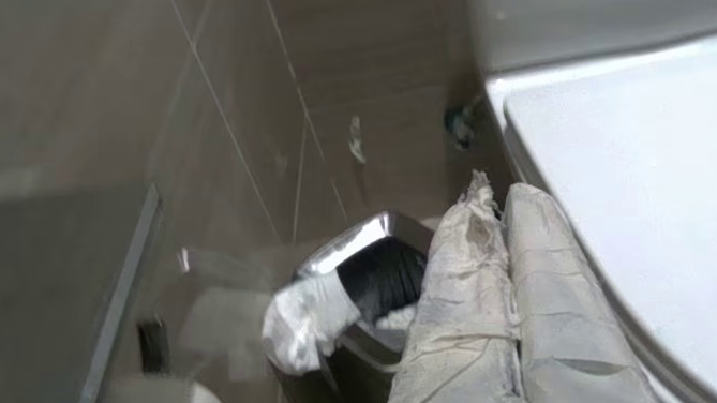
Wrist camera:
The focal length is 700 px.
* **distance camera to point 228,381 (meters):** 0.639
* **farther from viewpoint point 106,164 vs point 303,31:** point 303,31
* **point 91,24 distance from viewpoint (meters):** 0.514
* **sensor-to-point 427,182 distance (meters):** 1.316
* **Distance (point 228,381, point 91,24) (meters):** 0.319
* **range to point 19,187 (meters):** 0.395
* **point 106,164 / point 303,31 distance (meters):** 0.662
